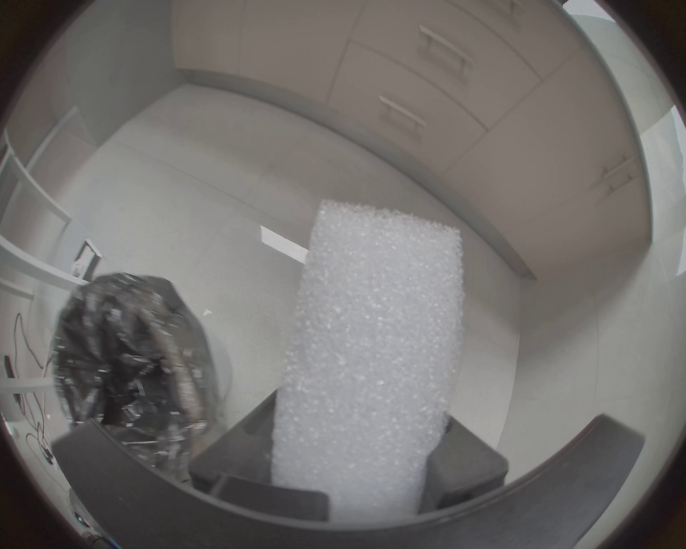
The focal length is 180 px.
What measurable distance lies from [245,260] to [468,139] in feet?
2.264

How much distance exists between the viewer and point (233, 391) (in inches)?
12.02

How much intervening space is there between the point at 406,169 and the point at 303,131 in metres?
0.410

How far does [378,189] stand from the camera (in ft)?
1.899

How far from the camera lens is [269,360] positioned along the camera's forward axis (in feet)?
1.145

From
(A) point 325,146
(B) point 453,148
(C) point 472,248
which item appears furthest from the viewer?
(C) point 472,248

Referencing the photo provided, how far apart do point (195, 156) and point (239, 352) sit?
0.558 metres

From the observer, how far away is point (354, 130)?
0.566m

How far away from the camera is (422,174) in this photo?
0.625 meters

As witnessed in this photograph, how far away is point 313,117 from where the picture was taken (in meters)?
0.570

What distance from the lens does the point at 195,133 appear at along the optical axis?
1.345 ft

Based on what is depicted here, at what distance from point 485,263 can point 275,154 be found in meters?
0.932

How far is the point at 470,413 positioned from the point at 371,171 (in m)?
0.927

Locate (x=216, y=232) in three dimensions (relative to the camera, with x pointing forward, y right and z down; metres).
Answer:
(0.376, -0.295, -0.099)

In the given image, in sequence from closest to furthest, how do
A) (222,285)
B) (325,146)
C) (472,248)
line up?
(222,285)
(325,146)
(472,248)

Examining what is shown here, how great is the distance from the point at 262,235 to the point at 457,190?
2.156 feet

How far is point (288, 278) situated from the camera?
40.8 cm

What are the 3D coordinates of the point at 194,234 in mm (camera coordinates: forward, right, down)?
(355, -346, -95)

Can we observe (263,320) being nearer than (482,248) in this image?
Yes

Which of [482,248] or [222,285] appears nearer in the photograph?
[222,285]

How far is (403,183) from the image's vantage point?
634 millimetres

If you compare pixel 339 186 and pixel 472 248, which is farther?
pixel 472 248

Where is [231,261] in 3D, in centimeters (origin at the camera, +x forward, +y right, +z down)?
(37.3, -24.6, -3.0)
